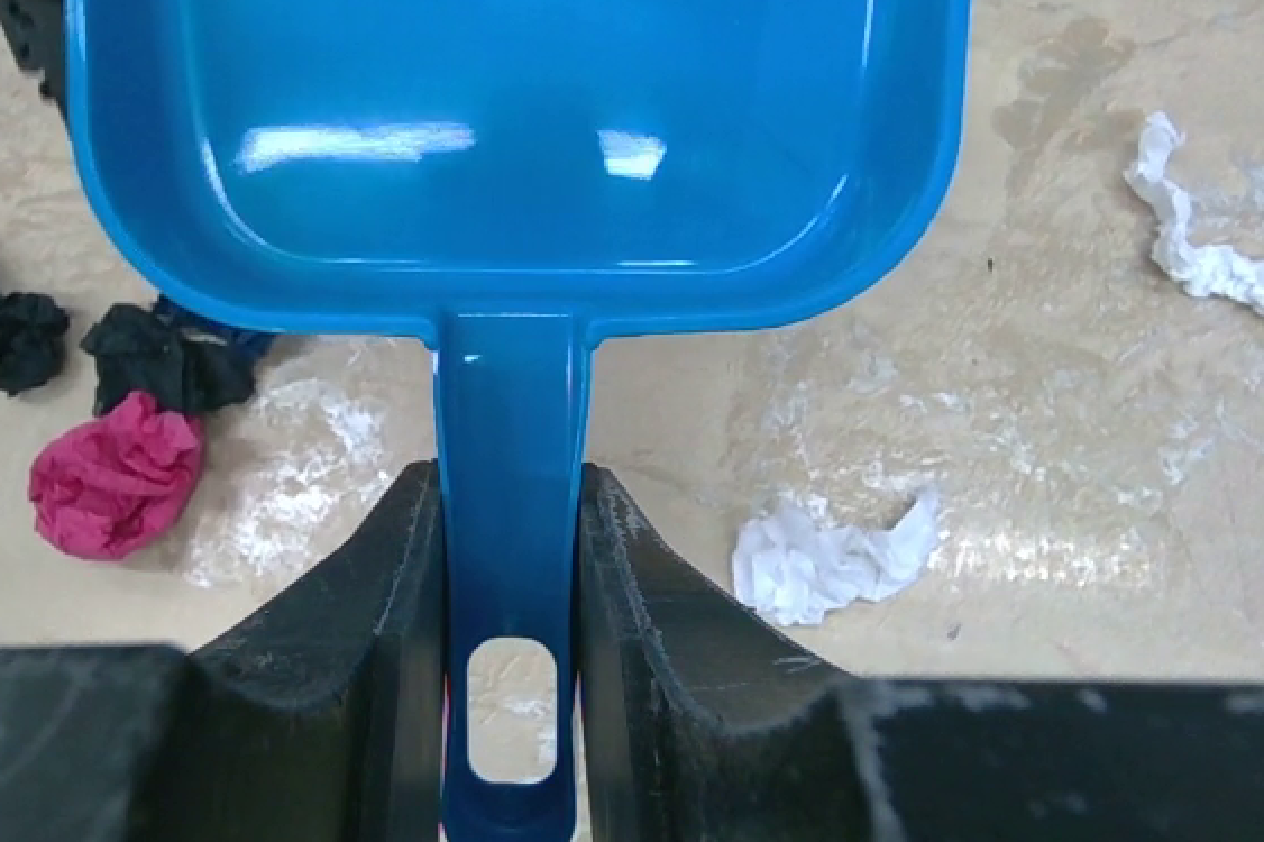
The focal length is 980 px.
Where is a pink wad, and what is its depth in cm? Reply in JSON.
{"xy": [117, 470], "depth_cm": 35.3}
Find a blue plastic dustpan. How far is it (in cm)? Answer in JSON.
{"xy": [515, 70], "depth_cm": 13.6}
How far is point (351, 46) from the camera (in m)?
0.137
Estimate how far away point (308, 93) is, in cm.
13.8
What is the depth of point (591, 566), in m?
0.115
